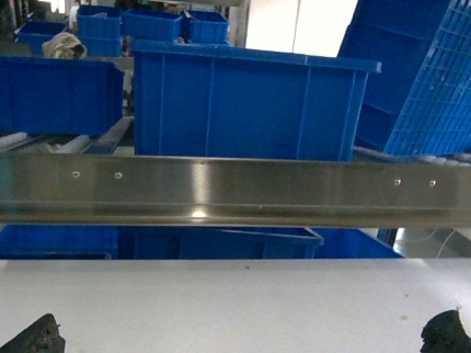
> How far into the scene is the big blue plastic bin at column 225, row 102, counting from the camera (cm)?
~59.0 centimeters
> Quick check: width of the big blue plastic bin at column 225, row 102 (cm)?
~13.9 centimeters
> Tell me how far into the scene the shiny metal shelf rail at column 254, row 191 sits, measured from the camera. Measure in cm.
~61.2 centimeters
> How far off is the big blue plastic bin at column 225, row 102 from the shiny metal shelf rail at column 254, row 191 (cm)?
~12.7 centimeters
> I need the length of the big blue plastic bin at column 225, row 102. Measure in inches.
~12.2 inches
